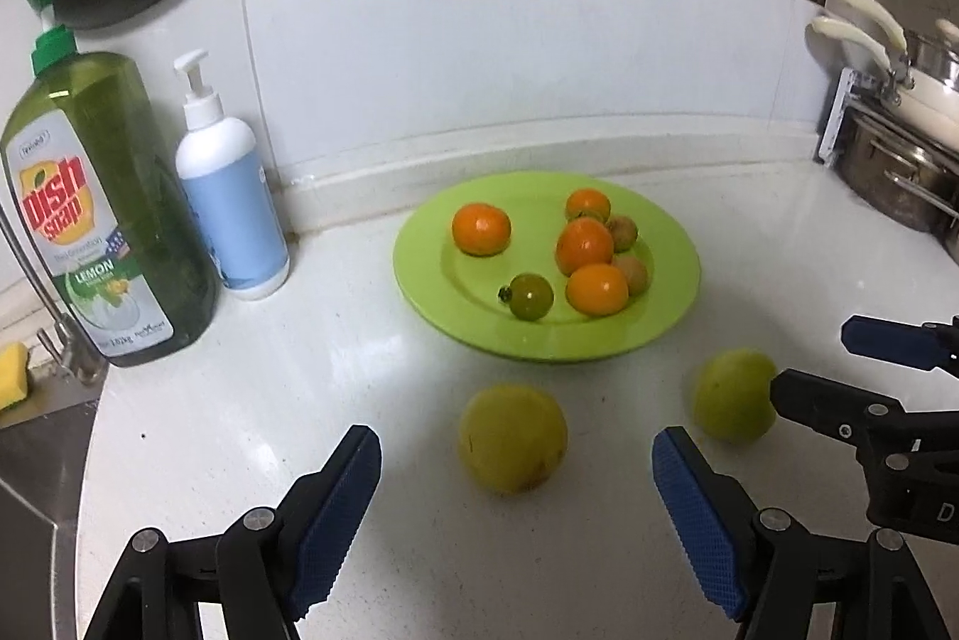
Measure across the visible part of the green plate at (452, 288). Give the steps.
Actual size ≈ 21.2 cm
Opposite edges: (393, 259), (700, 273)
Apparent size = √((700 - 393)² + (273 - 259)²) = 307 px
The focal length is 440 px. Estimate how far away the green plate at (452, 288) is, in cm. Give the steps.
Depth = focal length · actual size / apparent size = 440 · 21.2 / 307 = 30.4 cm
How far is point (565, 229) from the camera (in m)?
0.286
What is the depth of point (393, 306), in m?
0.285
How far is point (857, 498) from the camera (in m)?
0.177
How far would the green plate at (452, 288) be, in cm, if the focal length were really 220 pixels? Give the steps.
Depth = focal length · actual size / apparent size = 220 · 21.2 / 307 = 15.2 cm
